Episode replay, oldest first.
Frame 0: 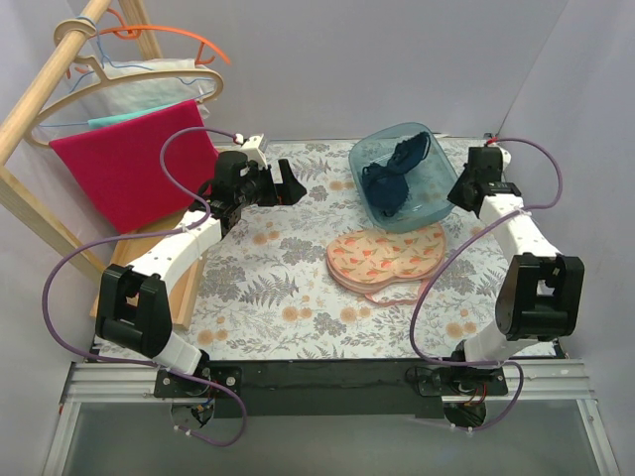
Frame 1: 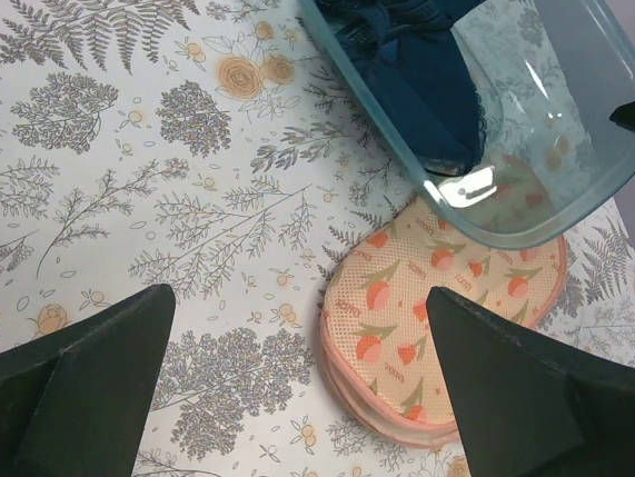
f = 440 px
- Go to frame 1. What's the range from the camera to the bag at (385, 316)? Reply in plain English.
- Close to 364 mm.
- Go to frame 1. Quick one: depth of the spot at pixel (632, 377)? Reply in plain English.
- I'd estimate 74 mm.
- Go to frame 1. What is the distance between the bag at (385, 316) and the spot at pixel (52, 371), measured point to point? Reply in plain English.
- Close to 307 mm.
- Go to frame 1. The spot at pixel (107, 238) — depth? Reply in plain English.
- It's about 295 mm away.
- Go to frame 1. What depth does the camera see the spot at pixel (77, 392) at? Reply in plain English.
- It's 86 mm away.
